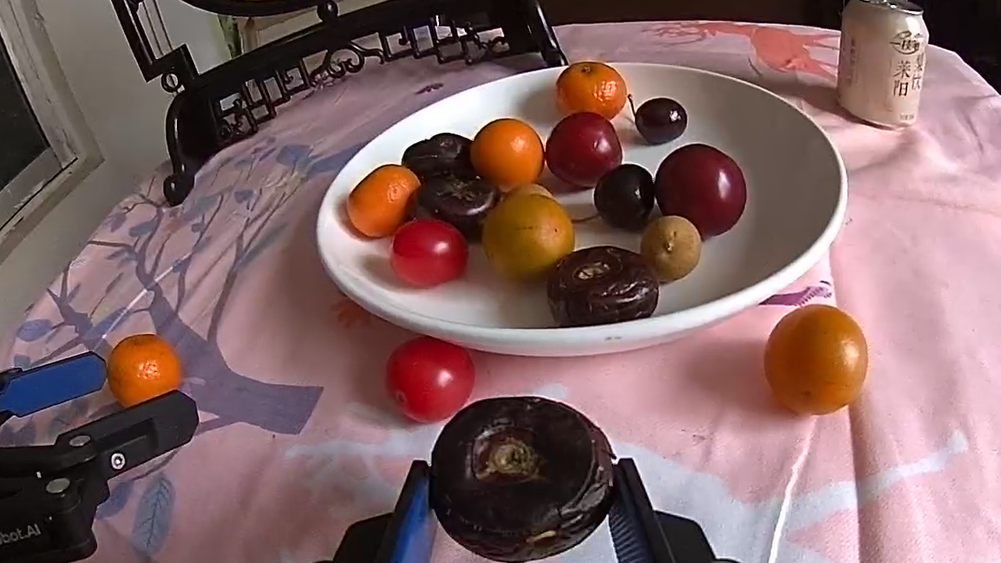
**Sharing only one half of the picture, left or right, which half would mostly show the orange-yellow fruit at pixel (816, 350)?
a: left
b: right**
b

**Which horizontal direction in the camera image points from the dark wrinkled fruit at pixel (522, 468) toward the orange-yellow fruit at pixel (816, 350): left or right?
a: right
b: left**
a

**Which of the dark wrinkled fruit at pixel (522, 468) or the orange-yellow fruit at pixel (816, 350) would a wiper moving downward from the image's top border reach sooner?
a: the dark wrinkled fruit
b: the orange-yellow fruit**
b

